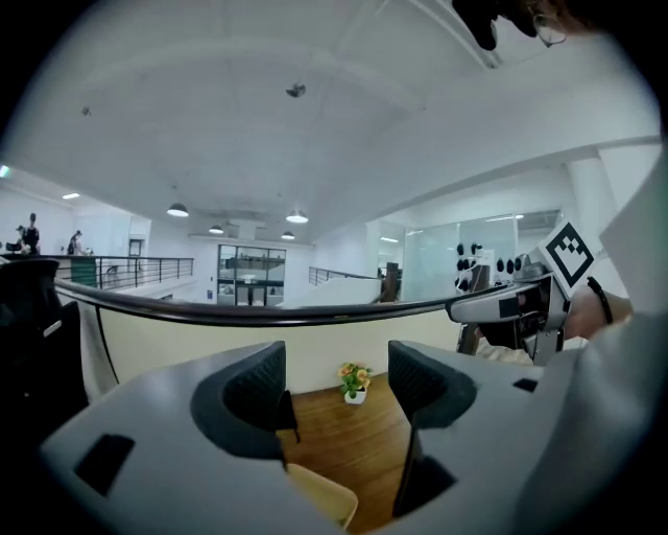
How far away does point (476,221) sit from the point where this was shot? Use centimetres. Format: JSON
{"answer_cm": 262.8}
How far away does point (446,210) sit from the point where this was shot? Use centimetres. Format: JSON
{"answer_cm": 323.2}
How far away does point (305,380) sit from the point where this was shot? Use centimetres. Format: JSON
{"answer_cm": 46.7}
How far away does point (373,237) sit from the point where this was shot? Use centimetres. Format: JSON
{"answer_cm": 356.0}
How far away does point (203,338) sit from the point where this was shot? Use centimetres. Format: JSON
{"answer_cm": 35.1}
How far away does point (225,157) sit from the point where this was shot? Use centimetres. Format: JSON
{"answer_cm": 257.1}
